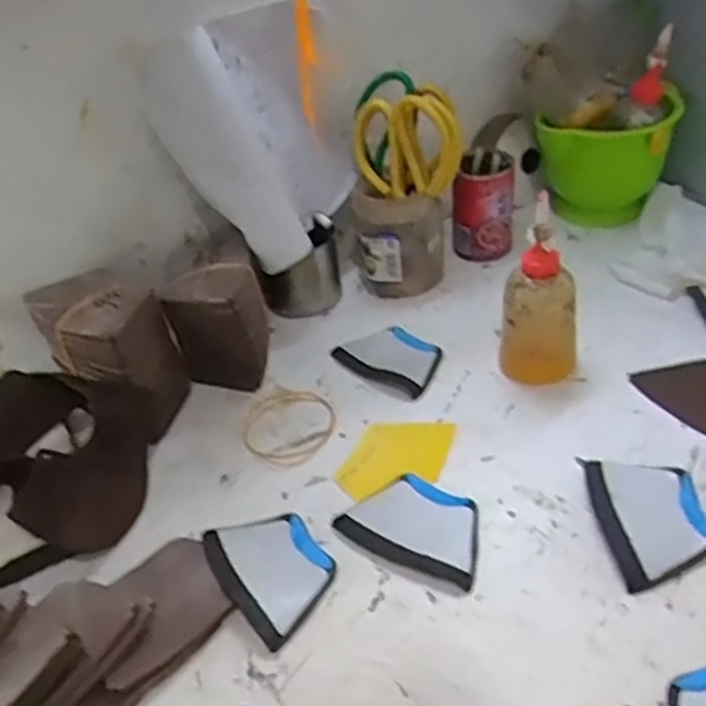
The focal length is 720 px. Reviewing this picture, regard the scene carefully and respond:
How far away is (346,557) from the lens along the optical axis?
0.503m

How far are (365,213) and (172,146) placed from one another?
0.610ft

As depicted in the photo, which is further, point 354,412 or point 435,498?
point 354,412

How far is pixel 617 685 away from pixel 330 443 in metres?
0.270

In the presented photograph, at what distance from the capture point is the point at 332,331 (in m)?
0.694

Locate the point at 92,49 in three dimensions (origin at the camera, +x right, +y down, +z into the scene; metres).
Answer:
(-0.211, -0.246, 0.587)

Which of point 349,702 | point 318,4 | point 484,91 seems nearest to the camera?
point 349,702

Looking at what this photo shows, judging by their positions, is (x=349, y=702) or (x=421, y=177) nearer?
(x=349, y=702)

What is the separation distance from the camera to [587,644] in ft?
1.442

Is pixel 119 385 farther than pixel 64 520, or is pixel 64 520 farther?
pixel 119 385

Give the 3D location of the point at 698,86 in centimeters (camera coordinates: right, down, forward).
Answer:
(43.4, -33.5, 90.9)

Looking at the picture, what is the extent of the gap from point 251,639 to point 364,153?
1.468 feet

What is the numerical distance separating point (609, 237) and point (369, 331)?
27.6 cm

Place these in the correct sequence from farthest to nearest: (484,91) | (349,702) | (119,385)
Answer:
(484,91), (119,385), (349,702)

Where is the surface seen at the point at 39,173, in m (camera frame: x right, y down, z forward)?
(-0.266, -0.153, 0.615)

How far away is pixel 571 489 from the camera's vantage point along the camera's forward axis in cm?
52.5

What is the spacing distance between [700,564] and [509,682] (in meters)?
0.148

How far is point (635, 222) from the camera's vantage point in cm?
76.5

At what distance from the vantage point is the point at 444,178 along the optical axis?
67.5cm

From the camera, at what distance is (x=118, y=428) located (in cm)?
55.2

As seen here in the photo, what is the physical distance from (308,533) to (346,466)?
0.068 metres

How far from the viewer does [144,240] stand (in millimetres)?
691

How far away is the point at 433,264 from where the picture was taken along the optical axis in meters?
0.719
